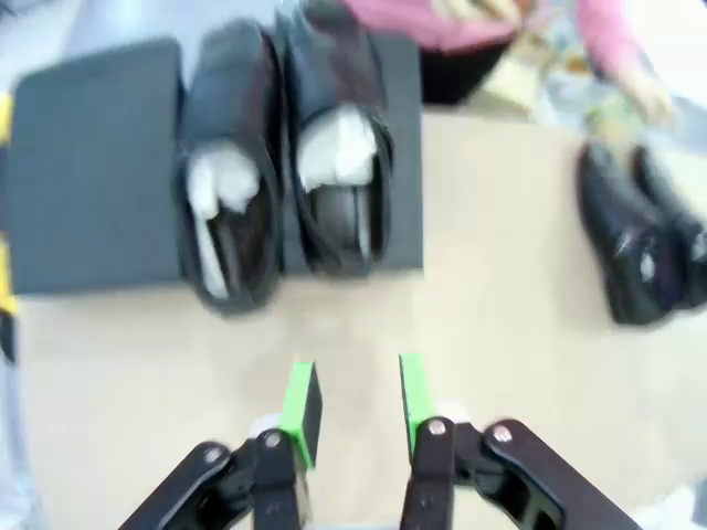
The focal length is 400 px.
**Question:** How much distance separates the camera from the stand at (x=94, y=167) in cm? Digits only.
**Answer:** 31.4

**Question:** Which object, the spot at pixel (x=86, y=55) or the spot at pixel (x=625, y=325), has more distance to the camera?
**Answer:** spot at pixel (x=625, y=325)

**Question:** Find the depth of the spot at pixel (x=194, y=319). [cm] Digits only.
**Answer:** 38.9

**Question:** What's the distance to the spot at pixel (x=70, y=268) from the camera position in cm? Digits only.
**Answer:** 31.7

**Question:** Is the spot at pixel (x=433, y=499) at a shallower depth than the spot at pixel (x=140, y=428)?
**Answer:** Yes

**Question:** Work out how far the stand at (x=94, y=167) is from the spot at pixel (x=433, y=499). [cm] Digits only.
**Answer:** 38.6

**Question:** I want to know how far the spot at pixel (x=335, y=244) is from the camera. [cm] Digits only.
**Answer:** 26.5

